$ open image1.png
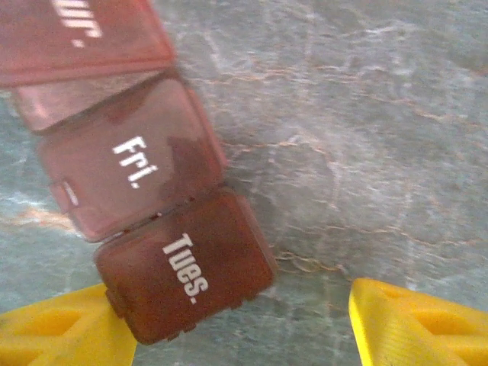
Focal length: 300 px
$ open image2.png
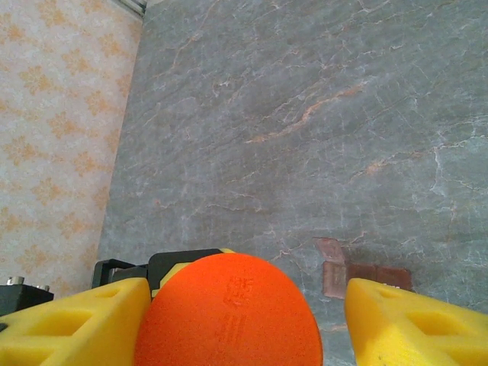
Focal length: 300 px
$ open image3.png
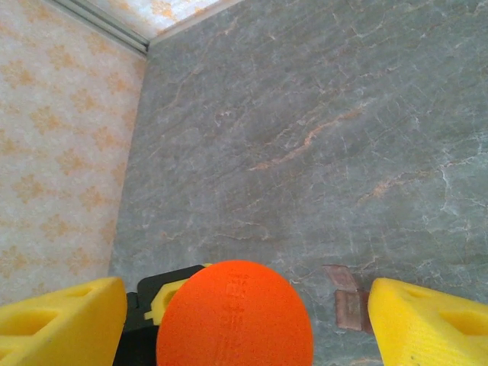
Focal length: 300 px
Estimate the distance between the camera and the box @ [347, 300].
The camera depth at the box @ [347, 300] is 30.3 centimetres.

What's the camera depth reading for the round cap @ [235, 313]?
The camera depth at the round cap @ [235, 313] is 9.9 centimetres.

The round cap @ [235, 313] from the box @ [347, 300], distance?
From the round cap @ [235, 313] to the box @ [347, 300] it is 24.3 centimetres.

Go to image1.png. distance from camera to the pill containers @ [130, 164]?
The depth of the pill containers @ [130, 164] is 6.8 centimetres.

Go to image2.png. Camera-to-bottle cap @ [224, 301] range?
The bottle cap @ [224, 301] is at a depth of 7.6 centimetres.

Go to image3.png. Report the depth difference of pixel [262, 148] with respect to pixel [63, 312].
The front-to-back separation from pixel [63, 312] back to pixel [262, 148] is 36.9 centimetres.

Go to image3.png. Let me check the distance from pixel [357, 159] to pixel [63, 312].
The direct distance between pixel [357, 159] and pixel [63, 312] works out to 33.1 centimetres.

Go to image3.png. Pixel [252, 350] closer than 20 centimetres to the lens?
Yes.

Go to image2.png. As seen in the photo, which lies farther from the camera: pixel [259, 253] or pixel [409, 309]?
Of the pair pixel [259, 253] and pixel [409, 309], the one farther out is pixel [259, 253].

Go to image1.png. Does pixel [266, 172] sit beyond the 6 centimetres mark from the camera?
Yes.

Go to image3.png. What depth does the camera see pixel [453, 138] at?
Measured from the camera, pixel [453, 138] is 29.0 centimetres away.

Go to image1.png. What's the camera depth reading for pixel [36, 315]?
Pixel [36, 315] lies at roughly 6.8 centimetres from the camera.

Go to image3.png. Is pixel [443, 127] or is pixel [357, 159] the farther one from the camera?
Of pixel [443, 127] and pixel [357, 159], the one farther from the camera is pixel [357, 159].

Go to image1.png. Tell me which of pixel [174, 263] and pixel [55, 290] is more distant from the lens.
Checking pixel [174, 263] against pixel [55, 290], the farther from the camera turns out to be pixel [55, 290].

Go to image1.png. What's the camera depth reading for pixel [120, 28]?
The distance from the camera to pixel [120, 28] is 6.4 centimetres.

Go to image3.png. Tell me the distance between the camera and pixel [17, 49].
The camera sees pixel [17, 49] at a depth of 57.6 centimetres.

